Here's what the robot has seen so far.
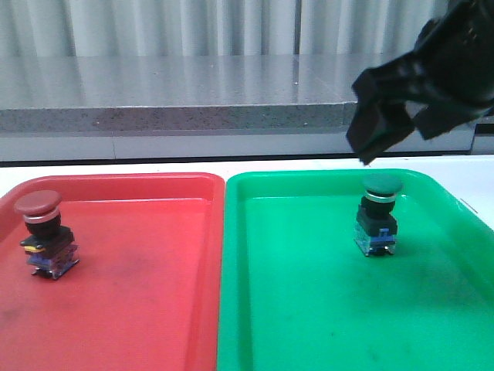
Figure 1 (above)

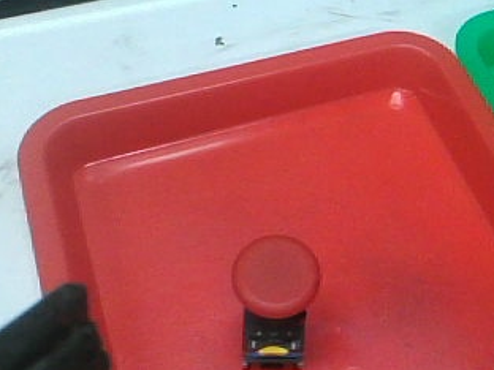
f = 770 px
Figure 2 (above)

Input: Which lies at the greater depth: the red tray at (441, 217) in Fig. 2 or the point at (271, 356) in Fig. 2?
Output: the red tray at (441, 217) in Fig. 2
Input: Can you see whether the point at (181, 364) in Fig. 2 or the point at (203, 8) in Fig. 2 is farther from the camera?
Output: the point at (203, 8) in Fig. 2
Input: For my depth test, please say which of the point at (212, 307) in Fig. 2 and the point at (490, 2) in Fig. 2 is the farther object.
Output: the point at (490, 2) in Fig. 2
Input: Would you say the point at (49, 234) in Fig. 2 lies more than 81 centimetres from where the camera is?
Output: no
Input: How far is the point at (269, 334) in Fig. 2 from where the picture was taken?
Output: 34.6 centimetres
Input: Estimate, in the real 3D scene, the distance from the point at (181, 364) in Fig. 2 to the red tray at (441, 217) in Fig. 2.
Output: 16.3 centimetres
